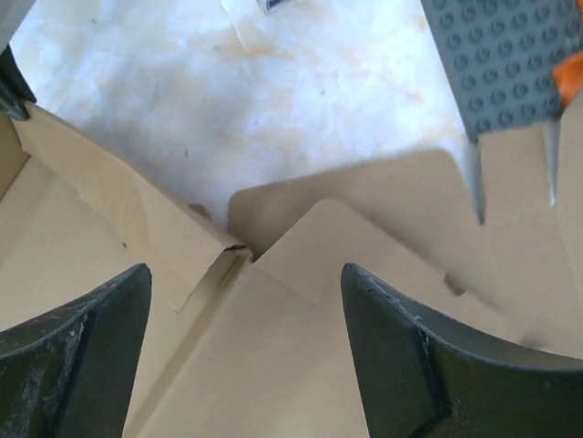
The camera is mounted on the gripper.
Estimate the distance from the camera to the surface at <0, 63>. (Unit: m)

I'd estimate 0.194 metres.

the depth at the surface at <97, 60> (m)?

About 0.294 metres.

Find the depth of the surface at <180, 247>. (Unit: m)

Close to 0.224 metres.

Estimate the extra distance from the camera to the surface at <431, 271> compared with the surface at <116, 302>. (Unit: m)

The gap is 0.178 metres.

Please report the distance between the lens and the surface at <286, 393>. (Unit: m)

That's 0.278 metres.

